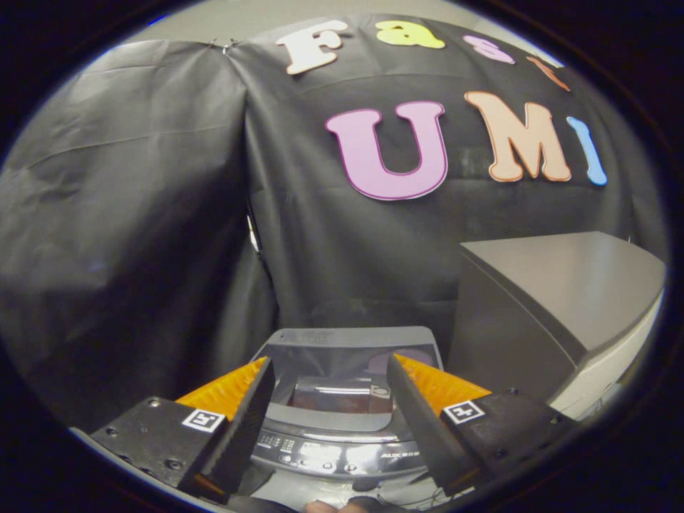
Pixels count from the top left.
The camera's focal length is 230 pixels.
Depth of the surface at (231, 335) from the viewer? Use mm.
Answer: 342 millimeters.
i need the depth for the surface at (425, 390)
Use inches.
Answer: 3.7 inches.
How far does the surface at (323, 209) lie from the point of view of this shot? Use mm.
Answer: 346 millimeters.
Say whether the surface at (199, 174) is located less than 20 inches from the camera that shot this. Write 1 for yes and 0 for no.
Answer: 1
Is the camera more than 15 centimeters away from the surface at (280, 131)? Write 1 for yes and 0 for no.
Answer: 1
